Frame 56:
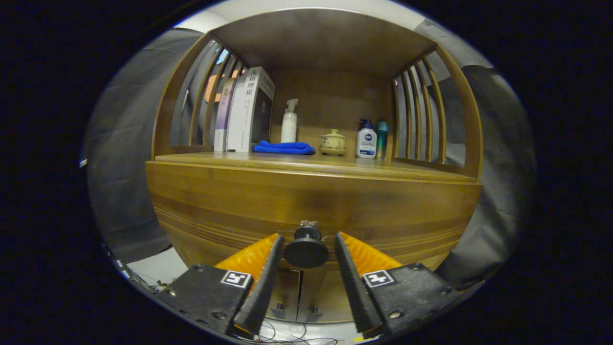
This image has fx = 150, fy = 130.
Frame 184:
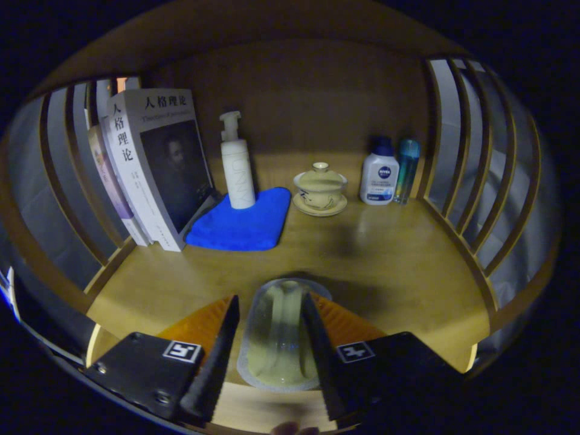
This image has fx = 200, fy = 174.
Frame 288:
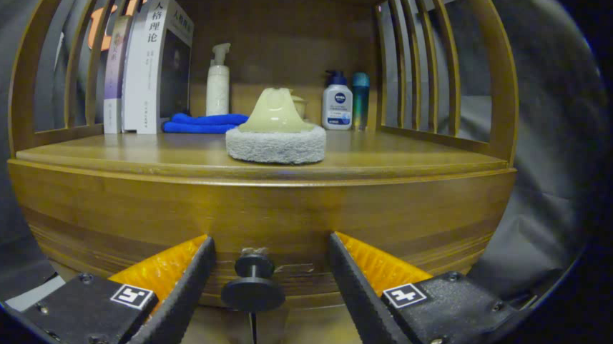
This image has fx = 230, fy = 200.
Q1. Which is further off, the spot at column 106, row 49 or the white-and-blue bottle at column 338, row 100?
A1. That would be the white-and-blue bottle at column 338, row 100.

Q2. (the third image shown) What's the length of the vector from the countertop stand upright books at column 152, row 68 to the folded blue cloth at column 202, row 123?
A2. The distance is about 130 millimeters.

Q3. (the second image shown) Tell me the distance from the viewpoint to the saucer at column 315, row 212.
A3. Approximately 291 millimeters.

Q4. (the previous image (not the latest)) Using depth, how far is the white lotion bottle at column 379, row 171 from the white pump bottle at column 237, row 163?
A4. Best guess: 226 millimeters.

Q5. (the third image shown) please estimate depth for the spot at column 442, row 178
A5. Roughly 153 millimeters from the viewpoint.

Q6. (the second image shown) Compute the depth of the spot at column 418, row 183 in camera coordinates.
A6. The spot at column 418, row 183 sits about 317 millimeters away.

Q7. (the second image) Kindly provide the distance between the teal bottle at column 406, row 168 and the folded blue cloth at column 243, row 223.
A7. My estimate is 291 millimeters.

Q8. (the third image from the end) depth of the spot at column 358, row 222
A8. Estimated at 142 millimeters.

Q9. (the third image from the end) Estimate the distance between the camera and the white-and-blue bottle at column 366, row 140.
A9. Looks like 439 millimeters.

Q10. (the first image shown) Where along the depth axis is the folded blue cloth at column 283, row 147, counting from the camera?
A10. It's about 353 millimeters away.

